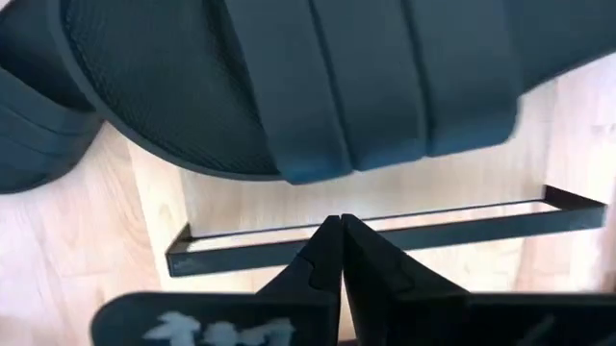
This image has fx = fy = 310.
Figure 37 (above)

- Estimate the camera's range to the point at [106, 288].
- 32.6 cm
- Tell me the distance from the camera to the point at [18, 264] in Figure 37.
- 31.0 cm
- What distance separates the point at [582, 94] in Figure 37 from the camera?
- 31.7 cm
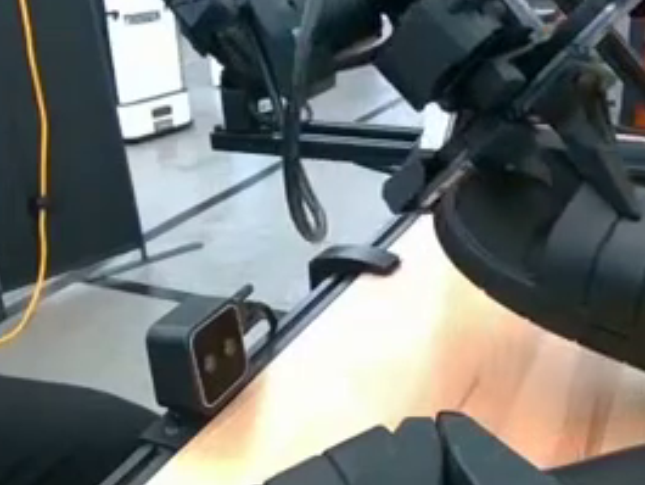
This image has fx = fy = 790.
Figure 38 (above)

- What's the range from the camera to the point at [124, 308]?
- 203.5 cm
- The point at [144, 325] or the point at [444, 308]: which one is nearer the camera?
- The point at [444, 308]
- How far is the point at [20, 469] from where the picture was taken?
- 50.7 cm
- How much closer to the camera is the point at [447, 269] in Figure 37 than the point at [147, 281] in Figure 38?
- 183.4 cm
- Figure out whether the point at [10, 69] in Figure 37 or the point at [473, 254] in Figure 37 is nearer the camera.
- The point at [10, 69] in Figure 37
